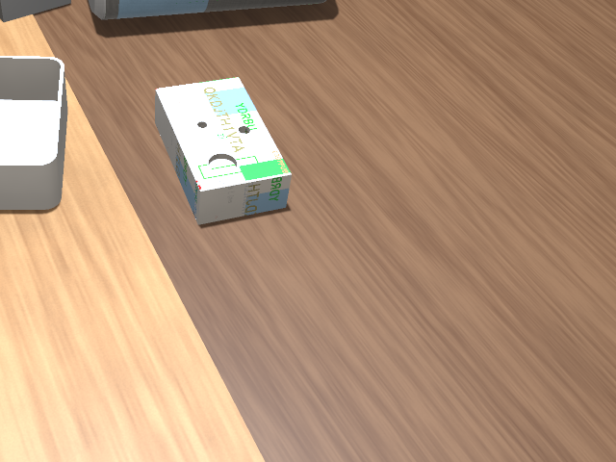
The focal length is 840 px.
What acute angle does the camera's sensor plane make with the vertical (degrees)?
47
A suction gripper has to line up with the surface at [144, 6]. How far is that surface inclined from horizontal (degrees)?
70
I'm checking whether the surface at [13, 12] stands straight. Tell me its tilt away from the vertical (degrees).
0
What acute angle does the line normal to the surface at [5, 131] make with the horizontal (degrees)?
90
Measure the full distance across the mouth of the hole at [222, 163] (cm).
1.2
